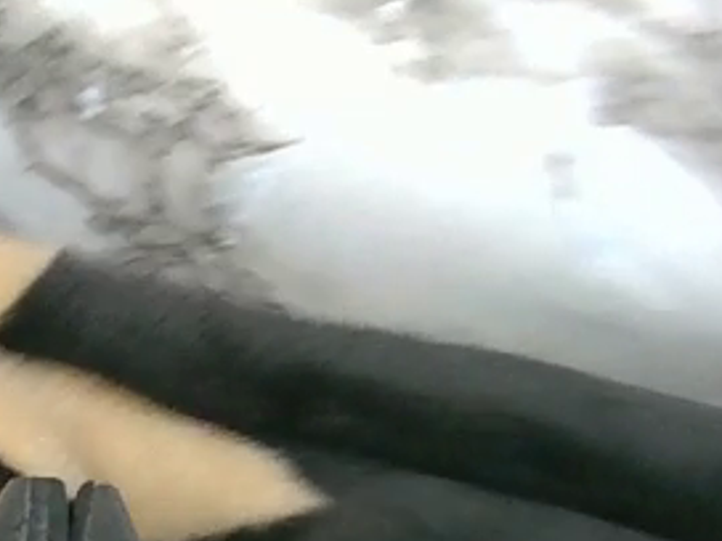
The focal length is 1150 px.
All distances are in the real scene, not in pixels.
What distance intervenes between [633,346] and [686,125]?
0.058 metres

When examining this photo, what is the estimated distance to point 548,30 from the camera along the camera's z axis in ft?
1.055

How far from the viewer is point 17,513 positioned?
121 millimetres

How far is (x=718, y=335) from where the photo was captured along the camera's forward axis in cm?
32.3

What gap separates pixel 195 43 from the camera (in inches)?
12.75

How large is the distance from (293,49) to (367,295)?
0.071m

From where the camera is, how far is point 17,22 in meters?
0.325

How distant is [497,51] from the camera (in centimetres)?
32.2

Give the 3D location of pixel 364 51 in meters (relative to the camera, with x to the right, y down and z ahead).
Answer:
(-0.001, -0.059, 0.323)

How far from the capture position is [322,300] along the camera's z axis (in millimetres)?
325

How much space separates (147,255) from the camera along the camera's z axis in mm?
325

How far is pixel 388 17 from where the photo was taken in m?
0.322

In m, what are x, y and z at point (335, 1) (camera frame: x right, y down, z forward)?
(-0.008, -0.073, 0.323)

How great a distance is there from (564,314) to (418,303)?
0.125 feet

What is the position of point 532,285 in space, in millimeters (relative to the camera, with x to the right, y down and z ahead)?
(44, 4, 324)

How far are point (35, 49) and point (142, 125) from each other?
3.9 centimetres
